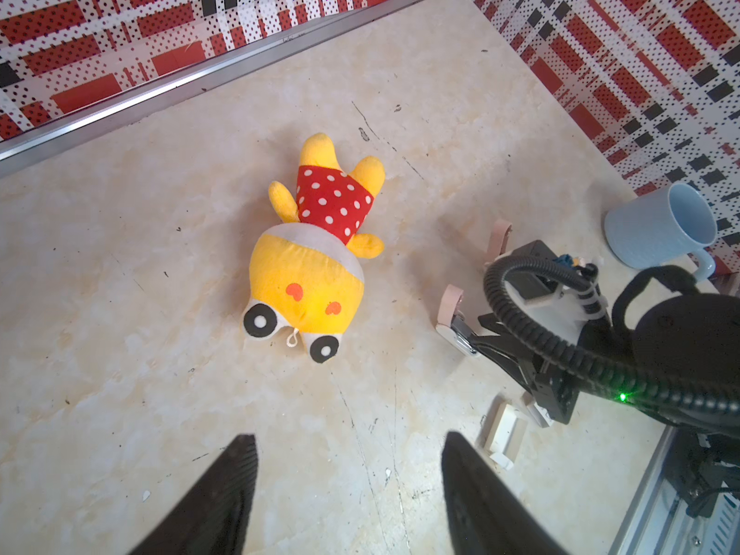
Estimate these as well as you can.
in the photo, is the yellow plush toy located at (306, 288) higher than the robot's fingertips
yes
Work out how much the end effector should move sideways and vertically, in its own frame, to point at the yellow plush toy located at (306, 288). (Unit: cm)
left by 3.4 centimeters / down by 4.6 centimeters
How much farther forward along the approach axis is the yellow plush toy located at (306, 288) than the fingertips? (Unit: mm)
180 millimeters
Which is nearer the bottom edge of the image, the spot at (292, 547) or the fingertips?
the spot at (292, 547)
